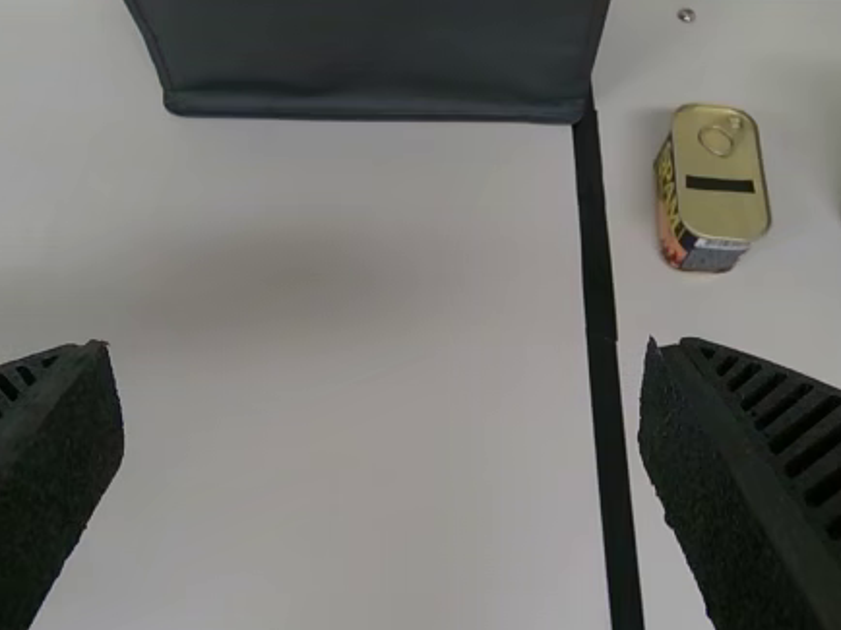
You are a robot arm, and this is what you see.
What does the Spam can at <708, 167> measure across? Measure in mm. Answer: 64 mm
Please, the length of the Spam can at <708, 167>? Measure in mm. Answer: 110 mm
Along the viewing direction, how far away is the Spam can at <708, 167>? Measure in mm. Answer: 475 mm
